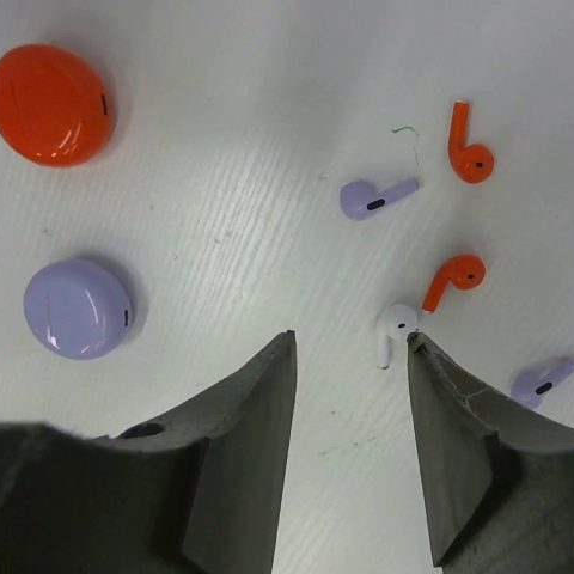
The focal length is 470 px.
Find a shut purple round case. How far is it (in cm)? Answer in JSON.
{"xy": [79, 309], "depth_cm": 21.4}
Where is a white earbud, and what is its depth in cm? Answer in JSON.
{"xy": [394, 325], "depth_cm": 21.2}
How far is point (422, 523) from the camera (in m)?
0.243
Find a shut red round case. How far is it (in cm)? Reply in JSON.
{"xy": [49, 104], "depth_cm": 18.9}
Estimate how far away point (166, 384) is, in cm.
23.9
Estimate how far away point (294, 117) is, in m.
0.196
